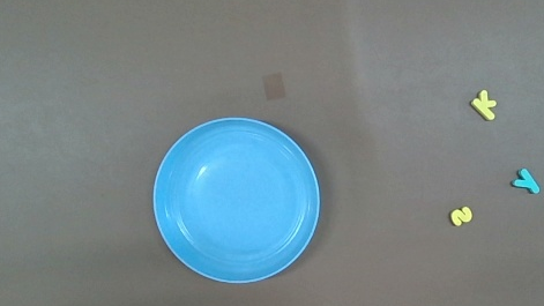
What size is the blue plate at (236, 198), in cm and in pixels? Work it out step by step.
Physical span ~ 19.6 cm
Opposite edges: (154, 200), (319, 200)
Span in the image = 319 - 154 = 165 px
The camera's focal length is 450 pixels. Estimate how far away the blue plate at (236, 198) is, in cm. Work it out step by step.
Depth = focal length * physical span / span in the image = 450 * 19.6 / 165 = 53.5 cm
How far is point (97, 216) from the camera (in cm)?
55.6
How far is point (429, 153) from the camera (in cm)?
55.1
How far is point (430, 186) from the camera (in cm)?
55.5
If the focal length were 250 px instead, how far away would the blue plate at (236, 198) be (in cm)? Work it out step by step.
Depth = focal length * physical span / span in the image = 250 * 19.6 / 165 = 29.7 cm
